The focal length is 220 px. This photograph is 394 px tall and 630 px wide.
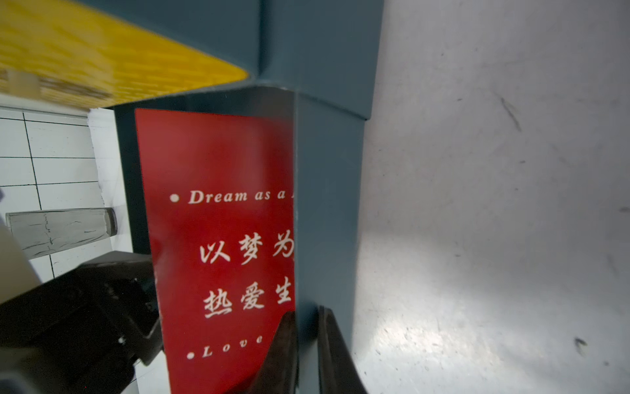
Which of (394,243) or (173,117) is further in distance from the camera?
(394,243)

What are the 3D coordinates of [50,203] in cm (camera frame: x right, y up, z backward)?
(-61.0, -1.4, -52.2)

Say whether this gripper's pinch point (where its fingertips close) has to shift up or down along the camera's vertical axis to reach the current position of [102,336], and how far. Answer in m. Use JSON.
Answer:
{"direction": "down", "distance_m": 0.029}

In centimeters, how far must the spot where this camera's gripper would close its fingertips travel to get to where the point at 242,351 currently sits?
3.8

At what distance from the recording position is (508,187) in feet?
0.290

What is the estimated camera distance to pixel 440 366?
110mm

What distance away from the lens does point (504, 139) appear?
8.8 cm

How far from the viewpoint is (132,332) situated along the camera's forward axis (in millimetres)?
140

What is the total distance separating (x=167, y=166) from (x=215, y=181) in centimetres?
1.7

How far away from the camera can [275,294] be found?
0.104m

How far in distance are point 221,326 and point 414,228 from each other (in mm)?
102

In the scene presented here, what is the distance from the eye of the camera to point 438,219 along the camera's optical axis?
0.343 feet

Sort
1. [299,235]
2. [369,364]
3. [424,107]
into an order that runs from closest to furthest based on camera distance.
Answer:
[299,235]
[424,107]
[369,364]

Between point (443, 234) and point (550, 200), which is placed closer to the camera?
point (550, 200)

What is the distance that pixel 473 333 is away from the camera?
0.100 meters

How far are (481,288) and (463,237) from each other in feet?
0.071

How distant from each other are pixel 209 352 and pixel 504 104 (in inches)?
6.22

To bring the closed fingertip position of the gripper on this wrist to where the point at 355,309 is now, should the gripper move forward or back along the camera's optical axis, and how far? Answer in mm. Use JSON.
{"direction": "forward", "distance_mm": 41}

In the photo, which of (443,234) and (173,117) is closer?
(173,117)

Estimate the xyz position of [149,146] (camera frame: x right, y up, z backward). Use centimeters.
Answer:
(-5.7, 1.7, -8.0)

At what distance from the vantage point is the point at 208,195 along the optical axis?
89mm

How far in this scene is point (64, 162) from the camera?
550 millimetres

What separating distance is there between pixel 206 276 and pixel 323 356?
5.7 cm

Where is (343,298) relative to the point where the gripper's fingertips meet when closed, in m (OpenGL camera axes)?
(0.018, 0.003, -0.017)

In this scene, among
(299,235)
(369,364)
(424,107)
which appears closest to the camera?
(299,235)

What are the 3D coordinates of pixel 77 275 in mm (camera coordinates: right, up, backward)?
(-138, -44, -133)
